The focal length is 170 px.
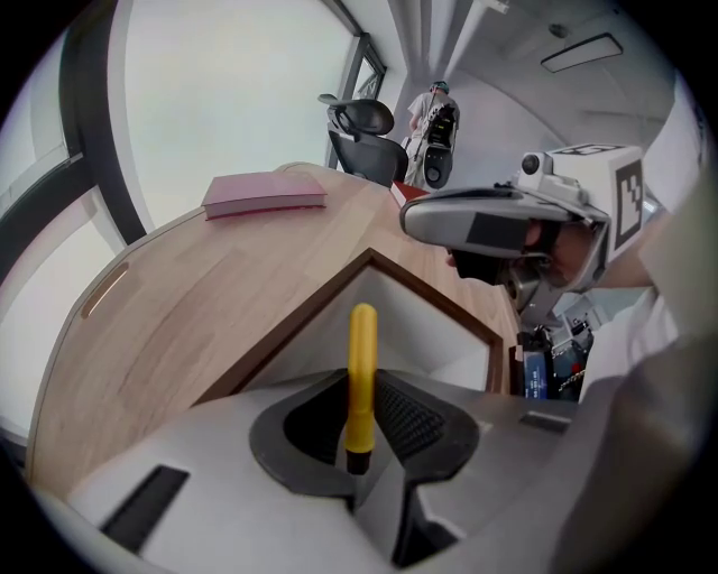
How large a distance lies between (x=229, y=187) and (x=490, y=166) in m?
2.47

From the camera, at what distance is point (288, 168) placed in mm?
464

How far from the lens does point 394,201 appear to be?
18.63 inches

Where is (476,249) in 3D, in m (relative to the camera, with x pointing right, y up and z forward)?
(0.072, 0.023, 0.090)

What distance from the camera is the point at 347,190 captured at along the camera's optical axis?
0.44 metres

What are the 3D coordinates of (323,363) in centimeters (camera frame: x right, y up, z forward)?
(-3.3, -7.4, 15.3)

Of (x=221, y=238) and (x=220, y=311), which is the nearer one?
(x=220, y=311)

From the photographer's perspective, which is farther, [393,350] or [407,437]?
[393,350]

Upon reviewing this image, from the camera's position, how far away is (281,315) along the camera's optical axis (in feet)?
0.56

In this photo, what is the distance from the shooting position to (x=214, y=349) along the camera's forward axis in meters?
0.13

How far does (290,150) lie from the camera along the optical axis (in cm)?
92.2

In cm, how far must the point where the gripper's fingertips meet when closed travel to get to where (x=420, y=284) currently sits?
6.7

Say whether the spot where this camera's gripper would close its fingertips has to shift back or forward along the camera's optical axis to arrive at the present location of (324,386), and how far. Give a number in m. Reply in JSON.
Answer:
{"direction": "back", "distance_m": 0.025}

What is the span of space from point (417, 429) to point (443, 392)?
0.81 inches

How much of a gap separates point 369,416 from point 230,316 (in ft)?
0.54

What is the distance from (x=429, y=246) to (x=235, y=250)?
36.4cm

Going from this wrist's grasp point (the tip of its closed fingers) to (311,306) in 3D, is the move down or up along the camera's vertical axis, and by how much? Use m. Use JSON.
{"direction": "up", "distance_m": 0.043}

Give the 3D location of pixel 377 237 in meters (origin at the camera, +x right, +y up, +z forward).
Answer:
(0.037, 0.096, 0.316)

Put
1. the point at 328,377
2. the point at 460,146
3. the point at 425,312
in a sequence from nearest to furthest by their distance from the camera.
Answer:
the point at 328,377
the point at 425,312
the point at 460,146

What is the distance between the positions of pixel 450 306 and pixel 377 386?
0.244ft

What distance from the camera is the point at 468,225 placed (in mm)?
84

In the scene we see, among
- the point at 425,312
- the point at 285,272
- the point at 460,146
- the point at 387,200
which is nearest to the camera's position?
the point at 425,312

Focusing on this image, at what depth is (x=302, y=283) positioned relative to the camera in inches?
8.11

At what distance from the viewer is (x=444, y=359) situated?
0.14m

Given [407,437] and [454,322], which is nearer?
[407,437]

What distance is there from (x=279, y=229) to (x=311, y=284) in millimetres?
130

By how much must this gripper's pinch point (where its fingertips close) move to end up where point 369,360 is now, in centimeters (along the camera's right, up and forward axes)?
(0.0, 0.3, 0.1)
